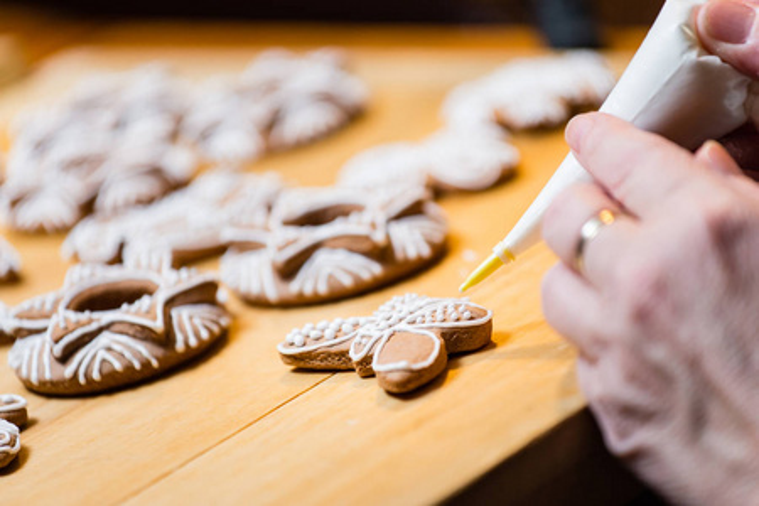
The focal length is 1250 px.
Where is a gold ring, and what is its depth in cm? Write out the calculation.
Pixel: (592, 233)
Edges: (575, 267), (608, 209)
Size in pixels = √((608 − 575)² + (267 − 209)²) = 67 px
True size ≈ 1.9 cm
Distance = focal length × true size / size in pixels = 1250 × 1.9 / 67 = 35.4 cm
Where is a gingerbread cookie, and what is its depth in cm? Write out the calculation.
Pixel: (334, 245)
Edges: (221, 274), (442, 218)
Size in pixels = √((442 − 221)² + (274 − 218)²) = 228 px
True size ≈ 9.1 cm
Distance = focal length × true size / size in pixels = 1250 × 9.1 / 228 = 49.9 cm
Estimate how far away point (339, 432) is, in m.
0.40
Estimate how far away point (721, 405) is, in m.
0.35
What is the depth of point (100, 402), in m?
0.46
